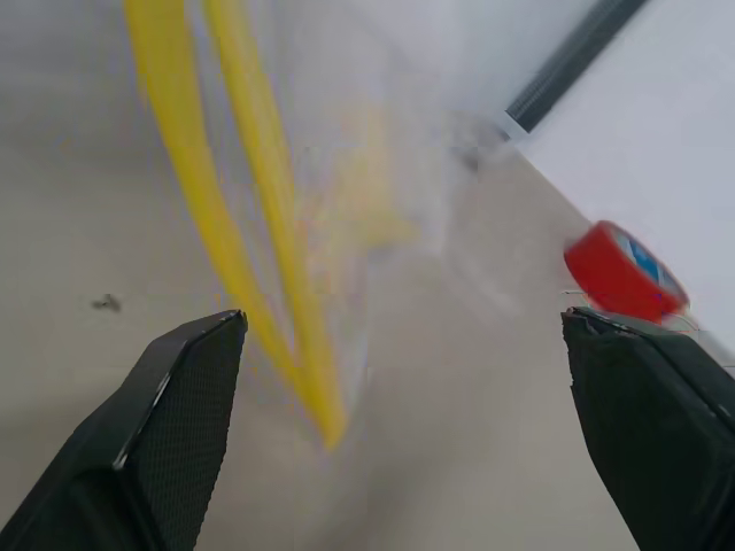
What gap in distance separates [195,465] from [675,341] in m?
0.080

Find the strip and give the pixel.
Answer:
(215, 222)

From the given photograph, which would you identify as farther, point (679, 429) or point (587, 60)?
point (587, 60)

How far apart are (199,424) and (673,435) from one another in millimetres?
72

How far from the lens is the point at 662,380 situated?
0.216 ft

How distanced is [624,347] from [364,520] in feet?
0.353

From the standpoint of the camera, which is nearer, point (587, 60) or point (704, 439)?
point (704, 439)

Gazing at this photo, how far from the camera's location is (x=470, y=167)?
494 millimetres

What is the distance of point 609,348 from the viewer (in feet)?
0.261

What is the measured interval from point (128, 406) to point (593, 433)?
80 millimetres

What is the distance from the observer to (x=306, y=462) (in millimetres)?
145

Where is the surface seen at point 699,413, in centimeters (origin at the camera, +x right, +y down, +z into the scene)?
(4.5, 1.8, 6.0)

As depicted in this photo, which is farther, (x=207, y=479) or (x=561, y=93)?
(x=561, y=93)

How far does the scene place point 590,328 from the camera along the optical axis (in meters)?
0.088

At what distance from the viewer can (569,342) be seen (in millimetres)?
97

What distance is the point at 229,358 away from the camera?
9.1 cm

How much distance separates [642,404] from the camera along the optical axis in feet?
0.227

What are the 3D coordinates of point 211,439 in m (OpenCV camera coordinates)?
(-0.027, 0.029, 0.081)
